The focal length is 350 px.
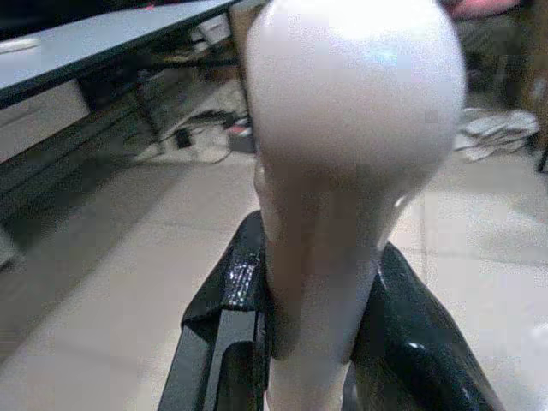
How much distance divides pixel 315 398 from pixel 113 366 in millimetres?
923

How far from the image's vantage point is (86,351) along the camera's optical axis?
2.884 ft

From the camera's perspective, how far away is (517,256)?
929mm

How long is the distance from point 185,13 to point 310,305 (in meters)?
1.170

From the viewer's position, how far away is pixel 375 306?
0.064 meters

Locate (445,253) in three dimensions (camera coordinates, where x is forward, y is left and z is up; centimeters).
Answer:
(96.7, -46.7, -13.1)

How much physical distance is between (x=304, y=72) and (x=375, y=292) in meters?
0.042

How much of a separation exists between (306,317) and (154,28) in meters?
0.988

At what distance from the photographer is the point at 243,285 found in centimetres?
6.1

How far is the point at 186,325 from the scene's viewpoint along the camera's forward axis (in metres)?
0.063

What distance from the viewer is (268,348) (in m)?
0.062

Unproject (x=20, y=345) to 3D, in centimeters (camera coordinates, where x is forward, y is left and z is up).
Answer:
(91.7, 68.1, -36.6)

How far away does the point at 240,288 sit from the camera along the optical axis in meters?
0.061

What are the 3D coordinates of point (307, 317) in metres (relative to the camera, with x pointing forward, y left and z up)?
(0.065, -0.006, -0.020)

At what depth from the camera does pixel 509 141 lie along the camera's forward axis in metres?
1.299

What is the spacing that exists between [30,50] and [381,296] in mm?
1093

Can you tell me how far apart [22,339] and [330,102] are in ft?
3.857

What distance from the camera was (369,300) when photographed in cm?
6.6
